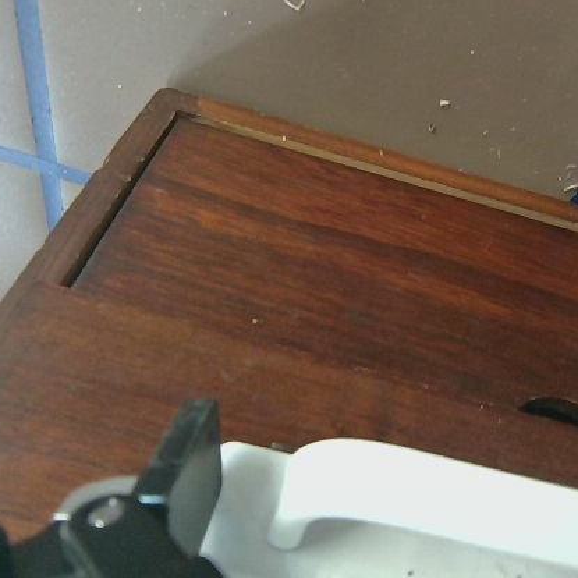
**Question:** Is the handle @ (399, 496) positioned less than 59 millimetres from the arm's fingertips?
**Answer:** yes

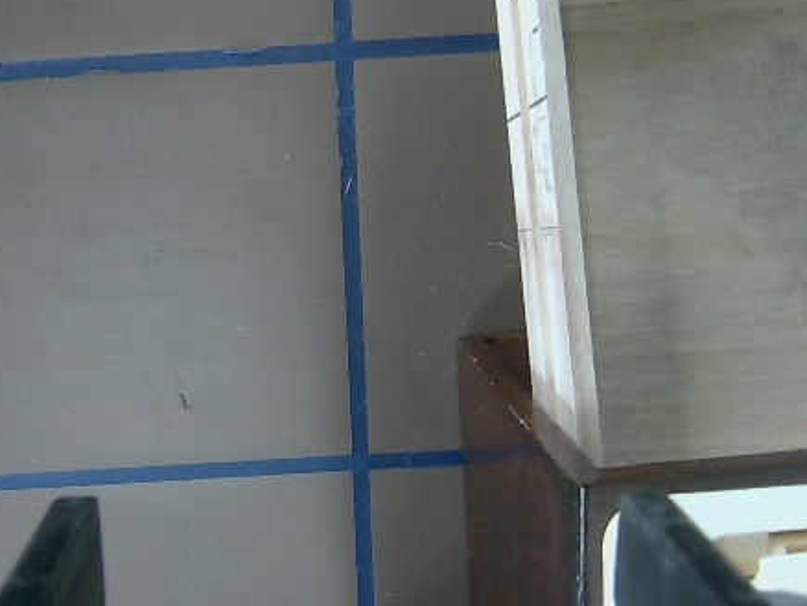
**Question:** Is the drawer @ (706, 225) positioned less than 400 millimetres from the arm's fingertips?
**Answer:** yes

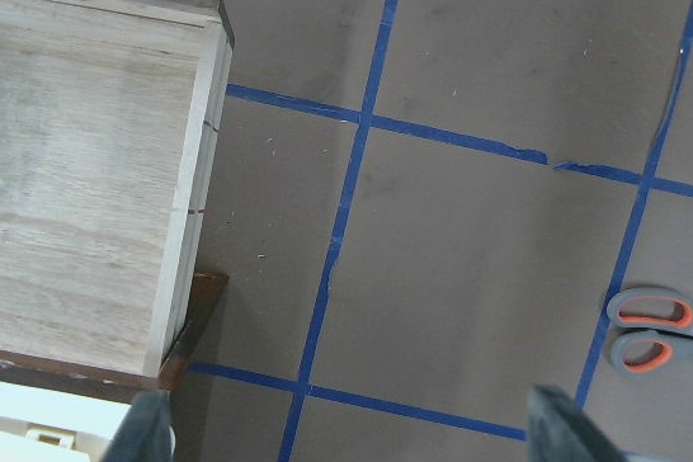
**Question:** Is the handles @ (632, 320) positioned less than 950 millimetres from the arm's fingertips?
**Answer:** yes

